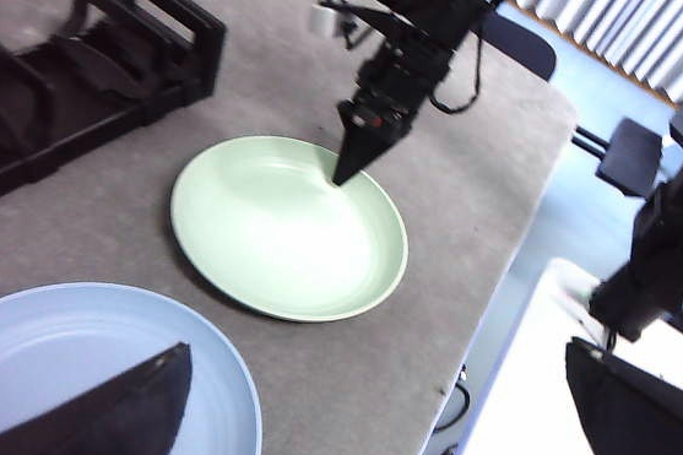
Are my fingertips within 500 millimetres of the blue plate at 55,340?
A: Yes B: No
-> A: Yes
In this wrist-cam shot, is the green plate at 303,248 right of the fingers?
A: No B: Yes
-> A: No
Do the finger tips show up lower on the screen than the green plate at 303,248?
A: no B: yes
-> B: yes
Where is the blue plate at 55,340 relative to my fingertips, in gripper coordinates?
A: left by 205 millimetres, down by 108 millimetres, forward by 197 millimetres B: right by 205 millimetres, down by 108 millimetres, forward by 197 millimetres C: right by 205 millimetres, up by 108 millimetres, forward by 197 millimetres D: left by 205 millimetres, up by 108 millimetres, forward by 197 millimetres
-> A: left by 205 millimetres, down by 108 millimetres, forward by 197 millimetres
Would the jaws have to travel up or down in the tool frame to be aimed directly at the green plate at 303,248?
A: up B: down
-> B: down
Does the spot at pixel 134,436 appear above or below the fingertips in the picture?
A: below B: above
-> A: below
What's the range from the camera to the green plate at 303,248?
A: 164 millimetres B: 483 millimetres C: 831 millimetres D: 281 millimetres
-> B: 483 millimetres
